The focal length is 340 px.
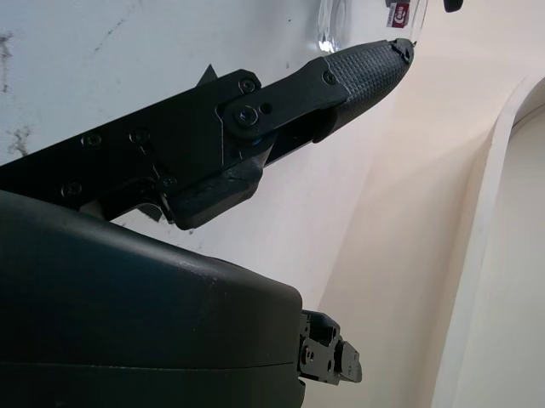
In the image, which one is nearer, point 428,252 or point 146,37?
point 146,37

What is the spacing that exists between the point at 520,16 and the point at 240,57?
2.870 feet

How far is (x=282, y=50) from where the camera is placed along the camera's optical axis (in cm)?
24.4

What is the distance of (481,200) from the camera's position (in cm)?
63.8

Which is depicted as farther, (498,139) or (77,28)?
(498,139)

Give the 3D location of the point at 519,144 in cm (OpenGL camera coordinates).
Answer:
(51.9, 13.0, -71.9)

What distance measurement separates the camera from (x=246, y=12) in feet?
0.644

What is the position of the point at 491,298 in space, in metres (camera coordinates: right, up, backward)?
(0.402, -0.178, -0.629)

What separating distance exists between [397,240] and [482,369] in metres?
0.275

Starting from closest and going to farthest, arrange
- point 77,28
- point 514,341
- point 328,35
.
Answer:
point 77,28 < point 328,35 < point 514,341

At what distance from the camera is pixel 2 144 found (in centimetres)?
10.3

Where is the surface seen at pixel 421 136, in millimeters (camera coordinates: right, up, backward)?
(321, 155, -752)

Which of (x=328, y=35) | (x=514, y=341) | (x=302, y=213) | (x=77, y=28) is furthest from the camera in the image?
(x=514, y=341)

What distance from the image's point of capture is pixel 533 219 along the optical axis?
657 mm

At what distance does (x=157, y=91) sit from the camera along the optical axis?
152 mm

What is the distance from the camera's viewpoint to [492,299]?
0.628 meters

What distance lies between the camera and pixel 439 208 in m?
0.712

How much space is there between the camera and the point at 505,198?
68.1 centimetres

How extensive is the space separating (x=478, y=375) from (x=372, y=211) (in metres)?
0.360

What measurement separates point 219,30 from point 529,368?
73.9cm

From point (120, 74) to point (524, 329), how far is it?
2.464ft

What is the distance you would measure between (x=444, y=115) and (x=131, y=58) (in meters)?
0.769
